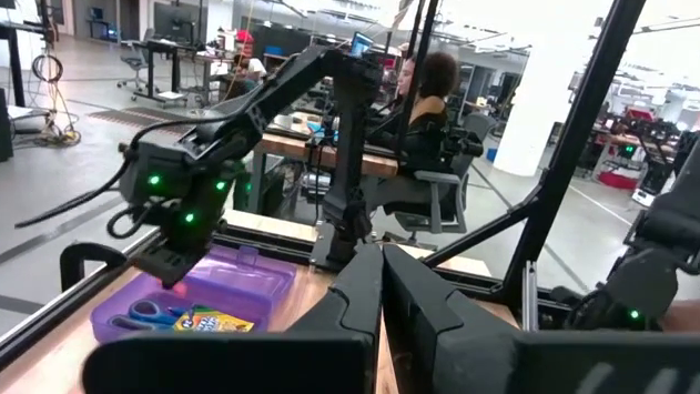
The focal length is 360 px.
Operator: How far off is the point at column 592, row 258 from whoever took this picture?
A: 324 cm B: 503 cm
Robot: A
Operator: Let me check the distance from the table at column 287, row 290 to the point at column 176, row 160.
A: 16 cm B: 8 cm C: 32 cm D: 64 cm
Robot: C
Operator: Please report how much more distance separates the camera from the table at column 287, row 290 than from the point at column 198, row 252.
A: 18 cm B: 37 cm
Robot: A
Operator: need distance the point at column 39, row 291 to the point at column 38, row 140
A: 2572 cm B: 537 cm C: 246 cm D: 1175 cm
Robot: C
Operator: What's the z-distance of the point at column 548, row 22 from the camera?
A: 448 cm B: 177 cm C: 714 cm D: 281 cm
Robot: A
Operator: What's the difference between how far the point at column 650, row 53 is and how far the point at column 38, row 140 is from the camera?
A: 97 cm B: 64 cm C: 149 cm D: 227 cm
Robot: A
